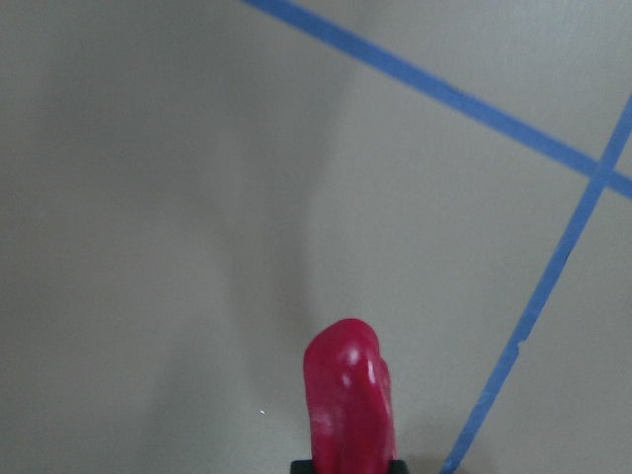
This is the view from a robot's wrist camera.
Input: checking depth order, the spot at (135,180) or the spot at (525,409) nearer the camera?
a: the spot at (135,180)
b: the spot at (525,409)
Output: a: the spot at (135,180)
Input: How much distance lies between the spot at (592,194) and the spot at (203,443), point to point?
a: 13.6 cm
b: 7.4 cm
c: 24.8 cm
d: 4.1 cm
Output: c: 24.8 cm
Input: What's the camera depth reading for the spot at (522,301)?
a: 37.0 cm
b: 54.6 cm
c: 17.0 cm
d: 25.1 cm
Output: d: 25.1 cm
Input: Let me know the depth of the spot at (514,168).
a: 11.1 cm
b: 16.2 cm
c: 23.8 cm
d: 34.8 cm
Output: c: 23.8 cm
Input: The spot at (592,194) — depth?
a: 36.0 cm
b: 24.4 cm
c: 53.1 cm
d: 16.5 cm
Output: b: 24.4 cm
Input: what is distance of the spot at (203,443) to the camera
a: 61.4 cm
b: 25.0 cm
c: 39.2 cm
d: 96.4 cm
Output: b: 25.0 cm
